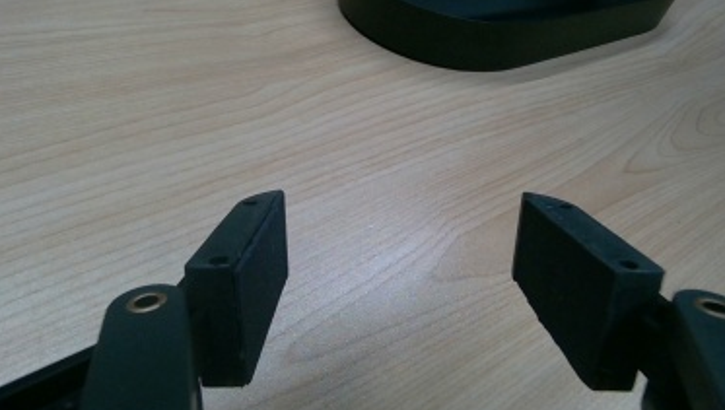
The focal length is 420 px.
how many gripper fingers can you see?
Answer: two
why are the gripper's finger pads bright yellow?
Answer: they aren't yellow, they're a very dark, nearly black colour.
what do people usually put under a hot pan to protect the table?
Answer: a trivet or heatproof mat
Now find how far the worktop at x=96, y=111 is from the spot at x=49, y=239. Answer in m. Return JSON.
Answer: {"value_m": 0.071}
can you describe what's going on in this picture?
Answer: a gripper with two dark fingers is held open over a pale surface with a wood grain pattern. there's nothing between the fingers. a dark object with a rounded end and a raised rim is partly visible at the top edge.
